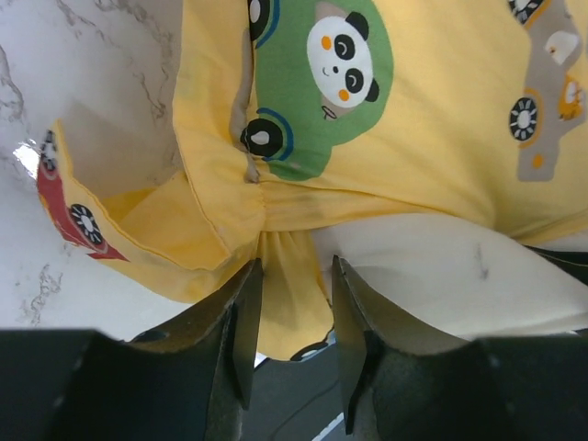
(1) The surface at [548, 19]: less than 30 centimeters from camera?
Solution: Yep.
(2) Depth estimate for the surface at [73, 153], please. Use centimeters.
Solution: 19 centimeters.
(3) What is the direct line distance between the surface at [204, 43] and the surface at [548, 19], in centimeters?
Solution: 14 centimeters.
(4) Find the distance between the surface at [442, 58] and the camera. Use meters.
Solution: 0.14 meters.
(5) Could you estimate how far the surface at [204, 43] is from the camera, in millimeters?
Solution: 125 millimeters.
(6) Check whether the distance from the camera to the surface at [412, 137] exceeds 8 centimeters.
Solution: Yep.
